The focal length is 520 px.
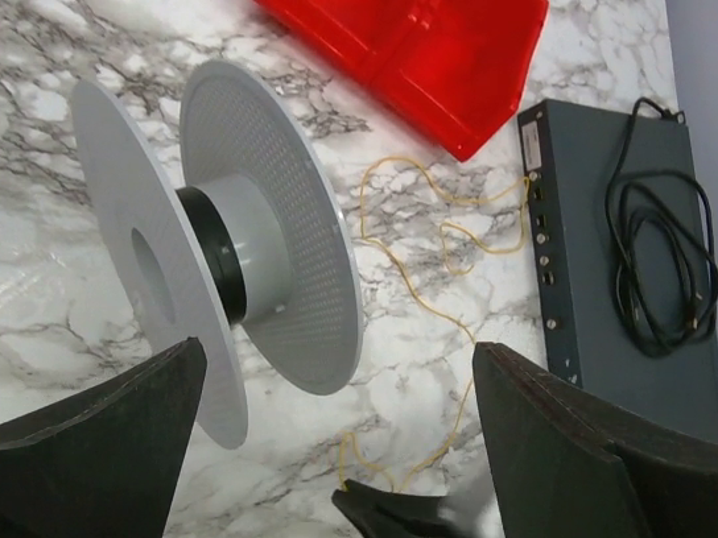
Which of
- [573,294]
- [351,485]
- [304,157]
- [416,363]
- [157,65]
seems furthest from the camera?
[573,294]

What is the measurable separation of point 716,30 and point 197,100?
81.7 cm

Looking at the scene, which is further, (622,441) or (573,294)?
(573,294)

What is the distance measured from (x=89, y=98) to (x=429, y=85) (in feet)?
1.198

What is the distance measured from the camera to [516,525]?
0.369 ft

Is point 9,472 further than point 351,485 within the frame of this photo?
No

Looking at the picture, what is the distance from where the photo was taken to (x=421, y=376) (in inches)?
18.79

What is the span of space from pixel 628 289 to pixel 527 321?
0.393 feet

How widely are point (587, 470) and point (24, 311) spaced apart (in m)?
0.352

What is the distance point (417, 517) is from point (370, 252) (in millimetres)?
246

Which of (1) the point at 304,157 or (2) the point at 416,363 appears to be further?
(2) the point at 416,363

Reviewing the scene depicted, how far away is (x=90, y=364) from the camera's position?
0.343 m

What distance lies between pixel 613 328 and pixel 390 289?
27.0cm

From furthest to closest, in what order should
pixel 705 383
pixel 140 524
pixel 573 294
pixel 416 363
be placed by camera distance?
pixel 705 383, pixel 573 294, pixel 416 363, pixel 140 524

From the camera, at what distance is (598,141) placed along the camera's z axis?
23.06 inches

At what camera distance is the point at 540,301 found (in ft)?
1.862

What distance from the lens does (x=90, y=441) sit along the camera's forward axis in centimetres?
8.6

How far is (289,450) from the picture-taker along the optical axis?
0.404m

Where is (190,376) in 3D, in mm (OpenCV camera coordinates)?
(-45, 29, 138)

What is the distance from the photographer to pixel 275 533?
389 millimetres

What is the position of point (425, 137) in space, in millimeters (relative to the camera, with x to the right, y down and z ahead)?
(66, -129, 516)

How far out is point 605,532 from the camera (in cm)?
7.3

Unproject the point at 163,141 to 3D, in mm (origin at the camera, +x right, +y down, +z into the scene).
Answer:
(-145, -94, 386)
